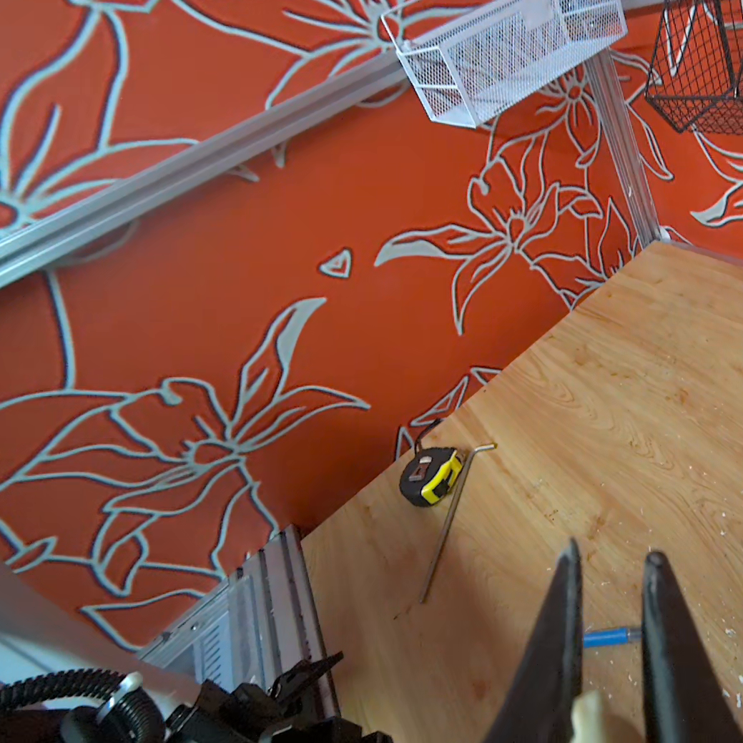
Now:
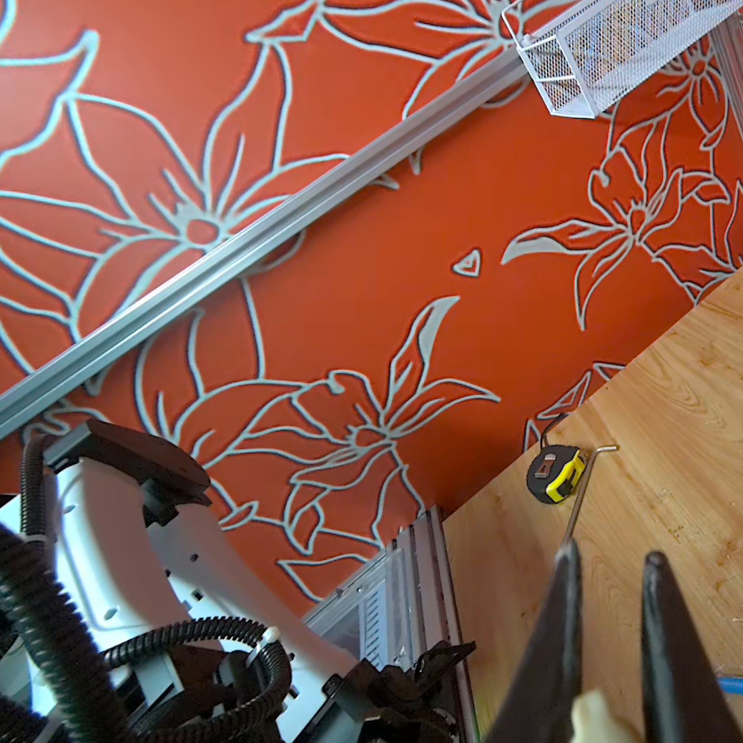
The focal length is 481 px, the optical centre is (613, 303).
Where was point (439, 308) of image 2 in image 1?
[302, 310]
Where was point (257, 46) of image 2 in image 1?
[83, 9]
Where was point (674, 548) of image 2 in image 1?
[550, 531]
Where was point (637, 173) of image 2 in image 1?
[516, 184]
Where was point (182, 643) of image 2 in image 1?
moved
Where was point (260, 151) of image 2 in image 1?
[82, 127]
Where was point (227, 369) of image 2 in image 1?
[19, 378]
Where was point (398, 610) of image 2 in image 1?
[246, 640]
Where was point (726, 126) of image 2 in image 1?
[598, 147]
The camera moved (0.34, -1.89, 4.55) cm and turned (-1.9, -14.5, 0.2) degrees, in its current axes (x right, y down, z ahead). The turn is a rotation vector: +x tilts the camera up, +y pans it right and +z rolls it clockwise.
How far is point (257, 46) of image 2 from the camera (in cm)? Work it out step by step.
Match in image 1: (83, 9)
Lens distortion: small, but non-square pixels can throw off triangulation
Estimated depth: about 49.6 cm
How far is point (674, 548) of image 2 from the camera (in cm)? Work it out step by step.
Match in image 1: (550, 531)
Lens distortion: small, but non-square pixels can throw off triangulation
Estimated depth: about 49.9 cm
